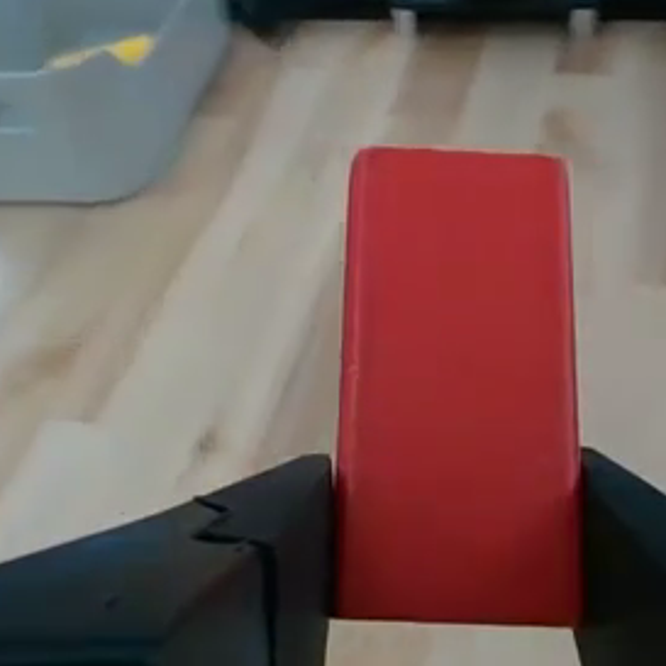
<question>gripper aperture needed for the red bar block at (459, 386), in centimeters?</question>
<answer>My estimate is 3.0 cm.</answer>
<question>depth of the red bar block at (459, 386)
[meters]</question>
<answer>About 0.103 m.</answer>
